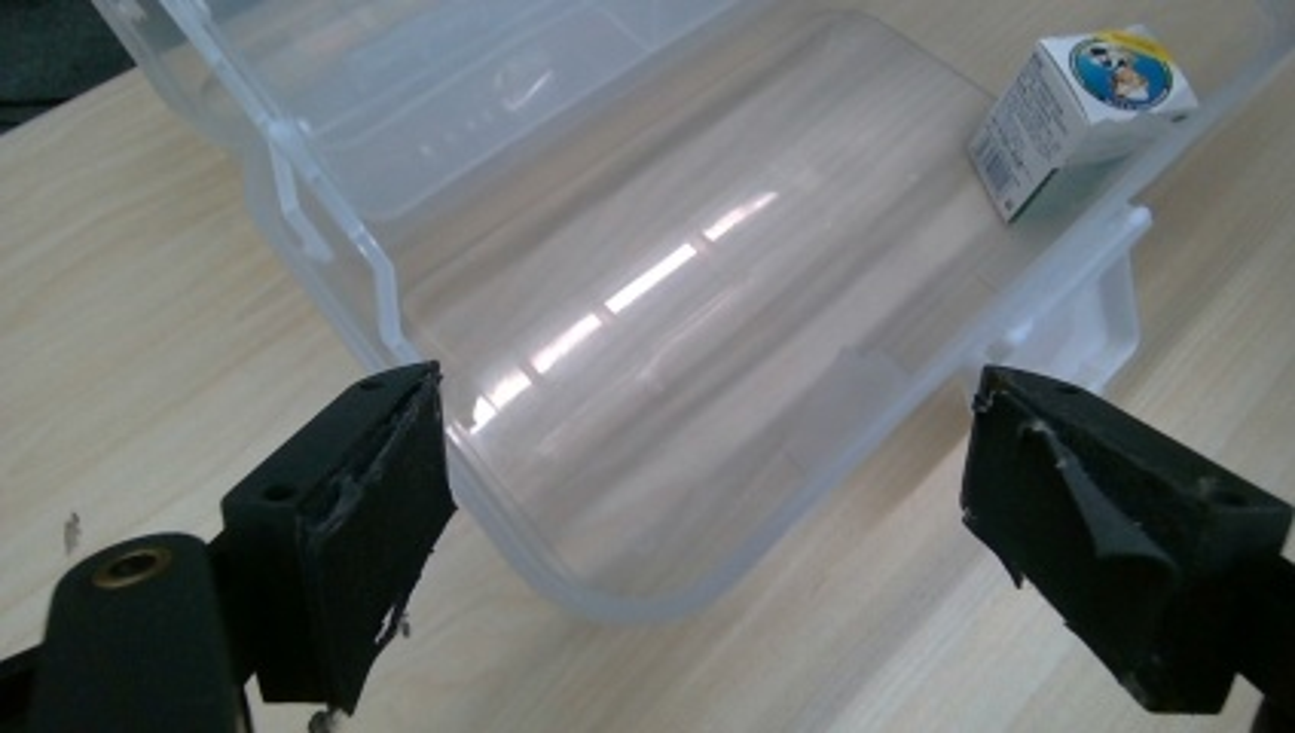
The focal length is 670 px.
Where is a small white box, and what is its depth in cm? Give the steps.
Location: (1094, 99)
Edges: (1037, 46), (1101, 160)
Size in the image = √((1101 - 1037)² + (160 - 46)²) = 131 px
Real size ≈ 5.2 cm
Depth = focal length × real size / size in the image = 670 × 5.2 / 131 = 26.6 cm
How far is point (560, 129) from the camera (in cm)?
33.1
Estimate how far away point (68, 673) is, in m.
0.051
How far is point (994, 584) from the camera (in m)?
0.241
